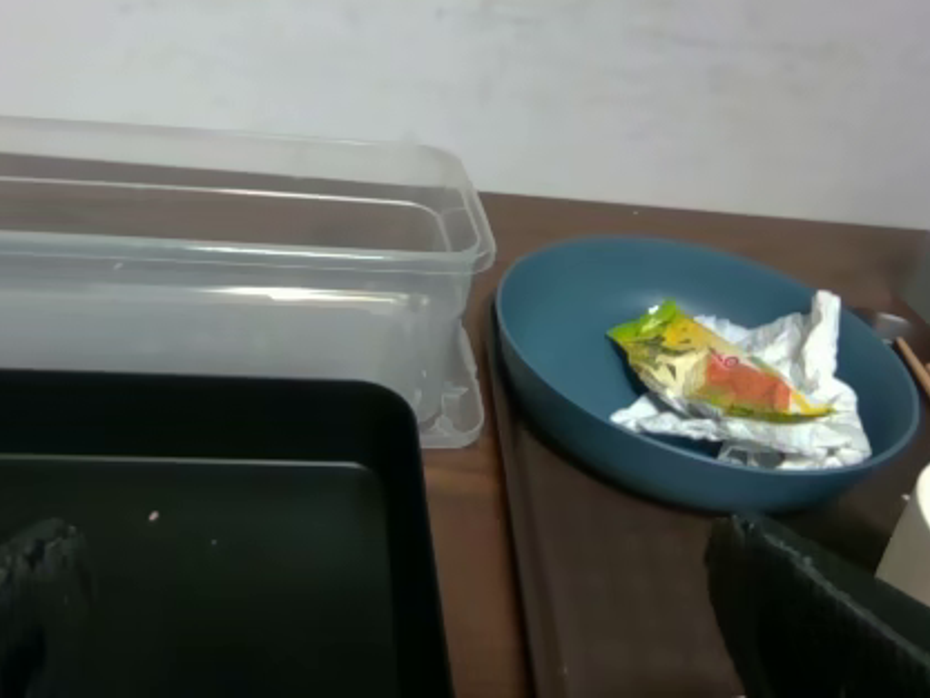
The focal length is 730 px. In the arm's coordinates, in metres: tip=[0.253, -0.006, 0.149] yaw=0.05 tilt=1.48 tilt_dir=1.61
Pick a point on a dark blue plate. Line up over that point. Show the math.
Dark blue plate: pixel (592, 282)
Spot straight below the gripper: below the picture
Offset right in the picture ≈ 0.134 m
Offset up in the picture ≈ 0.314 m
Picture right, in the arm's axes = (cos(yaw), sin(yaw)) = (cos(0.05), sin(0.05)) = (0.999, 0.050)
Picture up, in the arm's axes = (-sin(yaw), cos(yaw)) = (-0.050, 0.999)
Move = offset right × picture right + offset up × picture up = 0.134 × (0.999, 0.050) + 0.314 × (-0.050, 0.999) = (0.118, 0.320) m
Goal = tip + move = (0.253, -0.006) + (0.118, 0.320) = (0.371, 0.314) m
Length of the move = √(0.118² + 0.320²) = 0.341 m
Lined up to begin with (within 0.02 m)? 0.341 ≥ 0.02, so no
